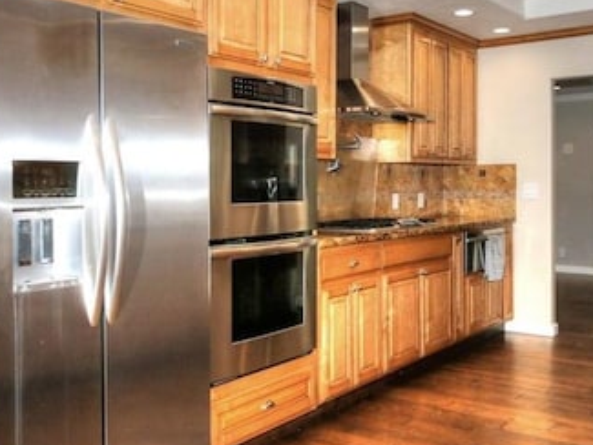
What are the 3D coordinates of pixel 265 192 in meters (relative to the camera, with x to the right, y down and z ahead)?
(-0.14, -0.14, 2.98)

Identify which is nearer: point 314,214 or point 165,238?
point 165,238

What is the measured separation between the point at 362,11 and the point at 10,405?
11.0 feet

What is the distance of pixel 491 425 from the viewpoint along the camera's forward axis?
3518 millimetres

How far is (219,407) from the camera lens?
2.80 m

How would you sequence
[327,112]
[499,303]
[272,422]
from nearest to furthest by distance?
[272,422] → [327,112] → [499,303]

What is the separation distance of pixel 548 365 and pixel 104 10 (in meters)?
3.73

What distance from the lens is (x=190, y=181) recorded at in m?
2.54

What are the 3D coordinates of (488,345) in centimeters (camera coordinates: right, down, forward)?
(146, 92, 520)

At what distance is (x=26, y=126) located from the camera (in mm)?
2011

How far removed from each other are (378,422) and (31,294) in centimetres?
212

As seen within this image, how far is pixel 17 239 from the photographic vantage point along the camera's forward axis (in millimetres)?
2018

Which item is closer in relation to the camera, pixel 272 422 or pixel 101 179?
pixel 101 179

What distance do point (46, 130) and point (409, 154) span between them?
3.27 meters

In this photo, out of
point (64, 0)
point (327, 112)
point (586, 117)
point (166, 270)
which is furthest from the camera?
point (586, 117)

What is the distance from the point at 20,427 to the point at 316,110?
1.92m

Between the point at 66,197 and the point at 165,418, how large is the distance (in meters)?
0.91

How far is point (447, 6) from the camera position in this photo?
4.43 m

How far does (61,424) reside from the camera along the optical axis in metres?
2.17

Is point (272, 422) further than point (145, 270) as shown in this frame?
Yes

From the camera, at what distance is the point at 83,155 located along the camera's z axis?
2158 mm

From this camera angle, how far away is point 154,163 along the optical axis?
2.40 metres

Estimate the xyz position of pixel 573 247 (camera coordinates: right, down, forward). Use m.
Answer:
(3.75, 0.32, 9.14)
